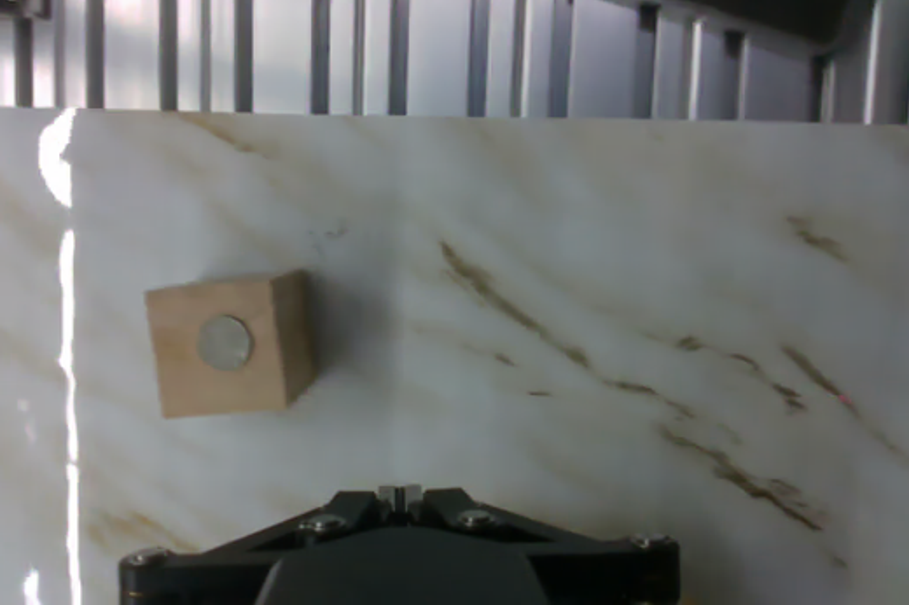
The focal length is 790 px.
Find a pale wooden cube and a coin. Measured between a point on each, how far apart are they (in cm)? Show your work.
Pale wooden cube: pixel (278, 354), depth ≈ 35.2 cm
Coin: pixel (224, 341), depth ≈ 35.3 cm
Difference across the image ≈ 2.5 cm
Depth difference = 35.3 - 35.2 = 0.1 cm
Distance = √(difference across the image² + depth difference²) = √(2.5² + 0.1²) = 2.5 cm
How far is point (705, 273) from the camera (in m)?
0.385
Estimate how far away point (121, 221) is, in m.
0.419
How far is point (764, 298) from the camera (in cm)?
38.3
